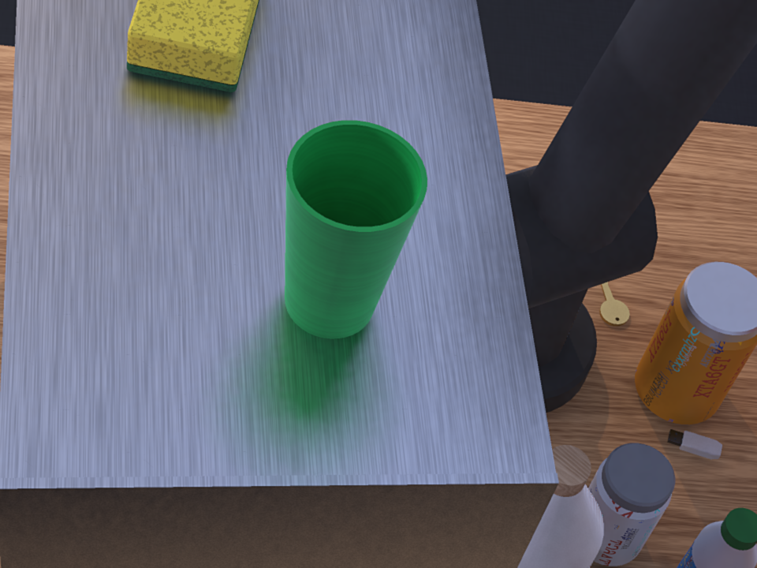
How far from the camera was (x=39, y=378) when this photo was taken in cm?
89.9

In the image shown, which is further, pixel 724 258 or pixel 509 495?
pixel 724 258

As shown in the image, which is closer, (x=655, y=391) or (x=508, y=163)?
(x=655, y=391)

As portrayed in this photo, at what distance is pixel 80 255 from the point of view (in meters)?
0.95

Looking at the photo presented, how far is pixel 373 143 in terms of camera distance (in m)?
0.89

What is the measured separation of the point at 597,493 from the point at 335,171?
536 millimetres

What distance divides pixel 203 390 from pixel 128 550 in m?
0.10

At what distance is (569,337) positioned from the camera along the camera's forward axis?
1497 millimetres

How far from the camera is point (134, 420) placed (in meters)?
0.89

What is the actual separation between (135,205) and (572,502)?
1.167 ft

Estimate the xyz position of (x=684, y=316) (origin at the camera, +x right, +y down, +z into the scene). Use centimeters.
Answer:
(25.5, 2.7, 140.6)

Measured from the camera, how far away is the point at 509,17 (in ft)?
8.93

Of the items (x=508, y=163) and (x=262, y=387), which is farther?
(x=508, y=163)

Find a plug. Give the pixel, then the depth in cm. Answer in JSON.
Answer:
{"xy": [695, 444], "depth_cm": 148.1}

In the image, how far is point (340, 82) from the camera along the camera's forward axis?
1052 millimetres

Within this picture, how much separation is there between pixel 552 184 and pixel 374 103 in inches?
10.56

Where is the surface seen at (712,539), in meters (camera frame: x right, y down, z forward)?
(0.260, 0.199, 1.310)

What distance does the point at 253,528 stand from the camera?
920 mm
